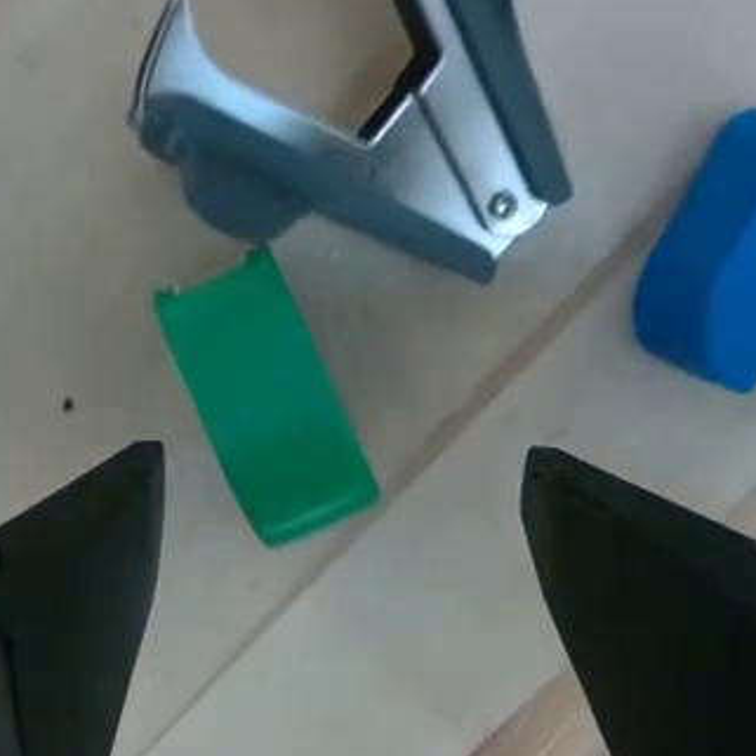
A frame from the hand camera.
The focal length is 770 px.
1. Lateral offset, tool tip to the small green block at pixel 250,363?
Should be 1.4 cm to the left.
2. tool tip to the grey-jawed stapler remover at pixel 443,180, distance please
My estimate: 4.3 cm.
